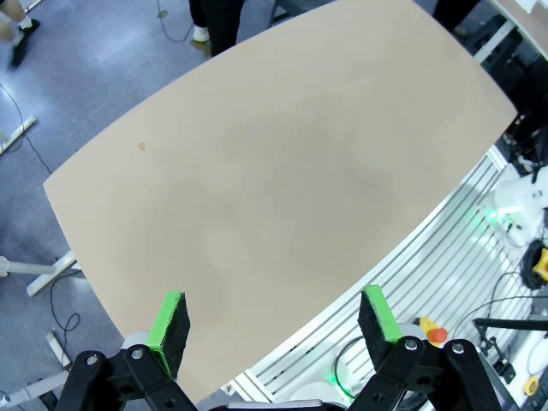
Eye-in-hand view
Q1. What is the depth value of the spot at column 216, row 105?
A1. 653 mm.

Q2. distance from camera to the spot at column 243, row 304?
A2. 567 mm.

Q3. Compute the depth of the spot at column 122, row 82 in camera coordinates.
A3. 1638 mm.

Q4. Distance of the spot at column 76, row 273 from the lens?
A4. 1387 mm.

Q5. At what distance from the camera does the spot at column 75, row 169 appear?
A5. 605 mm.

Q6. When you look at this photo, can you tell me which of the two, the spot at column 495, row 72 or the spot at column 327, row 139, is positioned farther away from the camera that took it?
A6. The spot at column 495, row 72.

